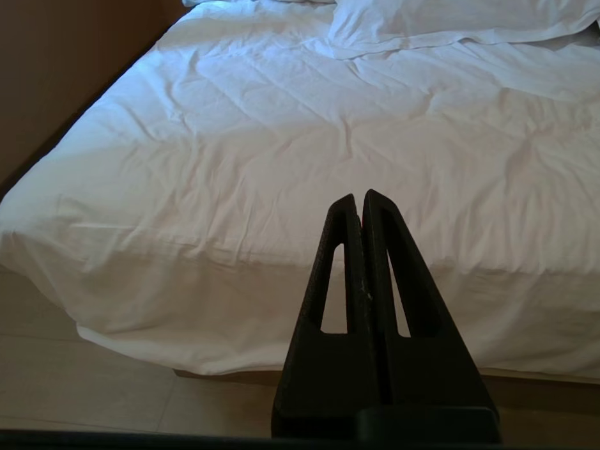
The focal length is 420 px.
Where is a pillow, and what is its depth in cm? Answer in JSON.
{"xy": [386, 19], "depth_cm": 98.7}
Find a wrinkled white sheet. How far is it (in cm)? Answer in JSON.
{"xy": [545, 150], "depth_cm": 67.2}
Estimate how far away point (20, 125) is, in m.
1.738
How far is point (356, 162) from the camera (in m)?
0.665
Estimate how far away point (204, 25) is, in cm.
113.6
